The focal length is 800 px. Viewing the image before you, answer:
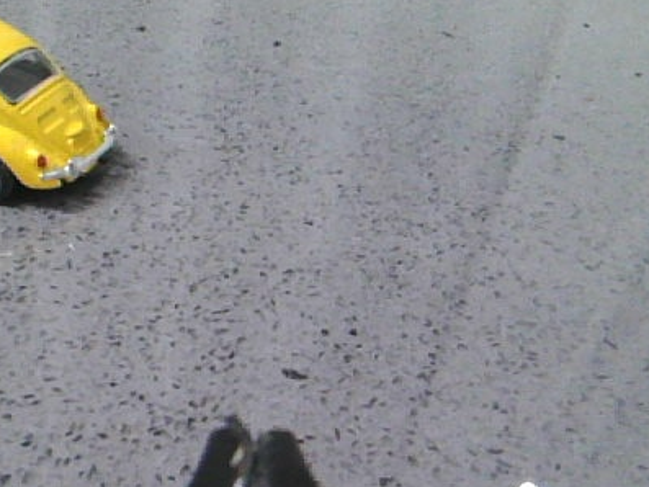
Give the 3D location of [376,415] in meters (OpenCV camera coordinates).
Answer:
(0.012, 0.040, 0.187)

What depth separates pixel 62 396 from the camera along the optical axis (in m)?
0.174

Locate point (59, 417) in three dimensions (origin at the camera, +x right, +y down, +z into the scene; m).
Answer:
(-0.057, 0.038, 0.169)

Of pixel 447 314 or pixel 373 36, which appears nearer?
pixel 447 314

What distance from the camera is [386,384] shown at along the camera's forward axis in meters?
0.196

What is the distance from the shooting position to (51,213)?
0.230 m

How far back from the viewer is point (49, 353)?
0.602 ft

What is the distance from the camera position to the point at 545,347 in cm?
21.9

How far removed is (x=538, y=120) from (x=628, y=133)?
0.037 m

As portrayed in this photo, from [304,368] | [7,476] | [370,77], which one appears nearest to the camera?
[7,476]

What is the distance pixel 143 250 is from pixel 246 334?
4.3 centimetres

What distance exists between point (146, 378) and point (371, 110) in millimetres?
174

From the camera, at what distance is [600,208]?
0.943ft

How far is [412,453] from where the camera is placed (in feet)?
0.589

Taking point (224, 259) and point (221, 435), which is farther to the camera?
point (224, 259)

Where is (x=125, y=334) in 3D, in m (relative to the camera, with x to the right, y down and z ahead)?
(-0.049, 0.022, 0.194)

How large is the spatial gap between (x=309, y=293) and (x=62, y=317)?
0.067m

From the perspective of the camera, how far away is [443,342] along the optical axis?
21.3cm

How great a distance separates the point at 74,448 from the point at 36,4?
0.256m

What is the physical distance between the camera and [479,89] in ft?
1.171

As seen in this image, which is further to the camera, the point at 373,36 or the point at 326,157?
the point at 373,36

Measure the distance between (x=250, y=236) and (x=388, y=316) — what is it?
4.9 centimetres

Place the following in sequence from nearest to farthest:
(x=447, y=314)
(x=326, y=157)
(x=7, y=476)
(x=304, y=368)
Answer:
1. (x=7, y=476)
2. (x=304, y=368)
3. (x=447, y=314)
4. (x=326, y=157)
